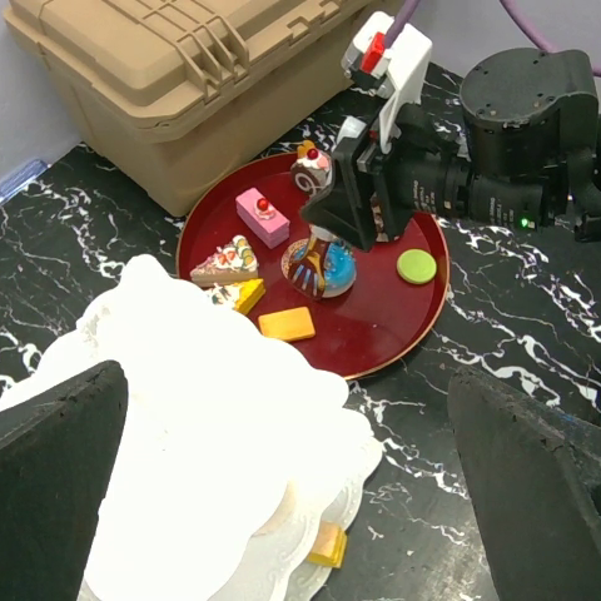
How far sideways must you move the gripper to be aligned with the tray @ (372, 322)? Report lengths in millimeters.
right by 87
How far is the tray in front of your fingers, counting only the direction they point? Report lengths in millimeters.
281
